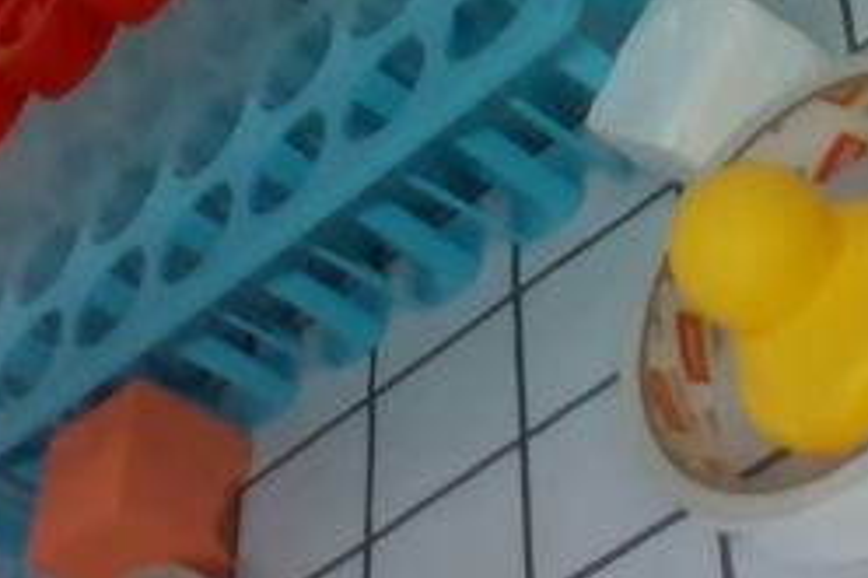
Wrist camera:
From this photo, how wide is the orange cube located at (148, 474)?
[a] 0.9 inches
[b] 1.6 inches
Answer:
b
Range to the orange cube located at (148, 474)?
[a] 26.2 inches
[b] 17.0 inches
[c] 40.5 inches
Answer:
b
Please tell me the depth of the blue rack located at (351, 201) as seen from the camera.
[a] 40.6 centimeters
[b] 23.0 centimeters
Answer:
a
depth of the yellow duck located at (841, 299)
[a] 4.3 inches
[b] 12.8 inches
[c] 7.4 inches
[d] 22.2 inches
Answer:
b
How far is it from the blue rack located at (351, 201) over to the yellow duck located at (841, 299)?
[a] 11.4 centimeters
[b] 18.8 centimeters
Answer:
a
